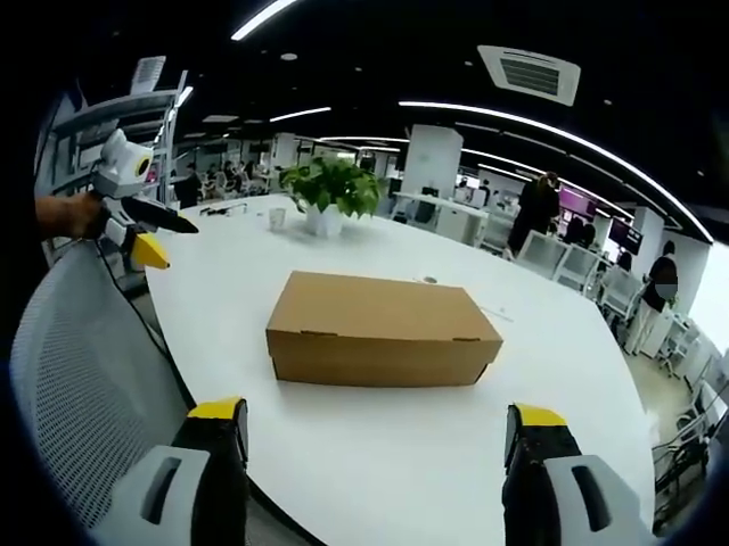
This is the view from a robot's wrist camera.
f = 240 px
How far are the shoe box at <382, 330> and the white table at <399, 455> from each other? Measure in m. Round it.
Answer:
Approx. 0.15 m.
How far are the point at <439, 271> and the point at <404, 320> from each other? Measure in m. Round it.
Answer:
Approx. 0.47 m.
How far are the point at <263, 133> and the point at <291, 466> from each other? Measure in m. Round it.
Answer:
Approx. 7.00 m.
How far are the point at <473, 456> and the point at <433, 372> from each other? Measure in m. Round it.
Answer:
Approx. 0.13 m.
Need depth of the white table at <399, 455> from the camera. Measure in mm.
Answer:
Approx. 220 mm.
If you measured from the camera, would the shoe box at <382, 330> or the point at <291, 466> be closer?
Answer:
The point at <291, 466>.
